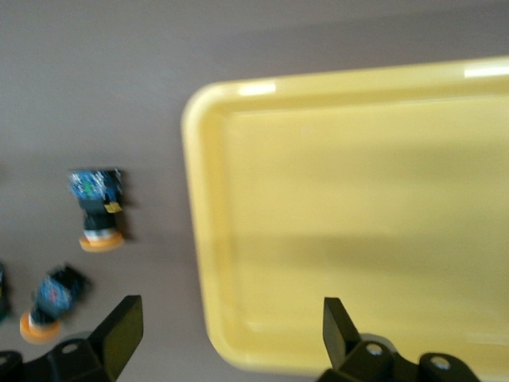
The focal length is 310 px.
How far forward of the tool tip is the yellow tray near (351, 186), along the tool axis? 10.9 cm
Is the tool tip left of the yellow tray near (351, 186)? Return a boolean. true
